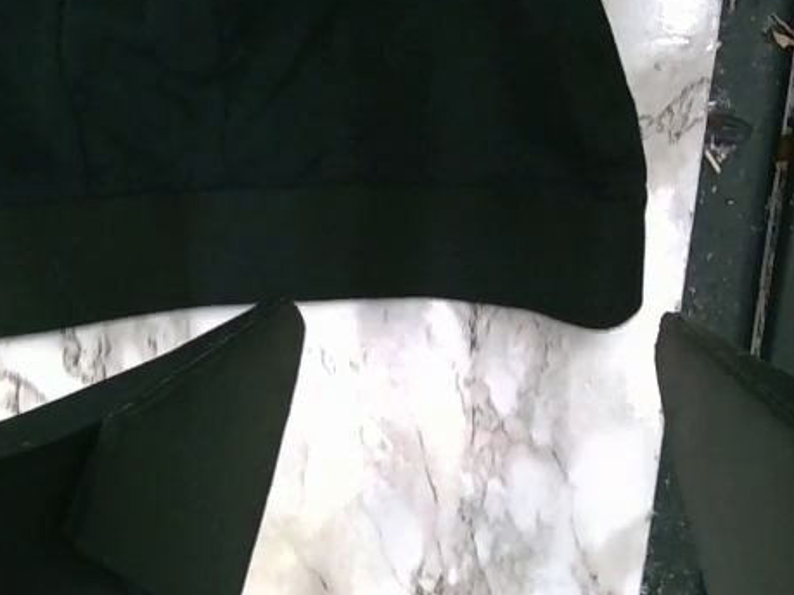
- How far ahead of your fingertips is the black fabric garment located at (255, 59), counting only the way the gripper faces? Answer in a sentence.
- In the gripper's forward direction, the gap from the tips to the black fabric garment located at (255, 59) measures 9.3 centimetres.
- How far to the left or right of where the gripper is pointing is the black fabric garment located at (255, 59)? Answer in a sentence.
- The off-center distance of the black fabric garment located at (255, 59) from the gripper centerline is 6.5 centimetres to the left.
